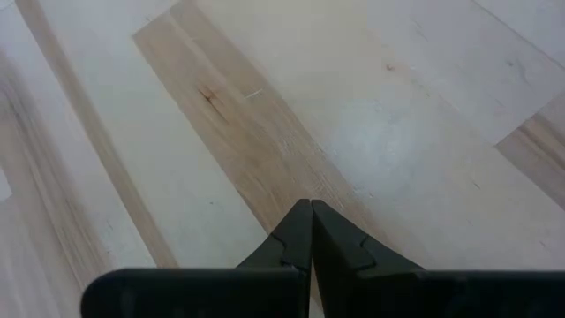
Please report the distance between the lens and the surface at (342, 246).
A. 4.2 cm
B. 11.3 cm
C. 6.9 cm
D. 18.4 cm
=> C.
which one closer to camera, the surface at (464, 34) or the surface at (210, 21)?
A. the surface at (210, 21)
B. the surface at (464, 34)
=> B.
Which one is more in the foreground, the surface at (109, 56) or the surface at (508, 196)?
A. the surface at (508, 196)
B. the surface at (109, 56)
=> A.
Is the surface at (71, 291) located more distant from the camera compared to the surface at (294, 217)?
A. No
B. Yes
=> B.
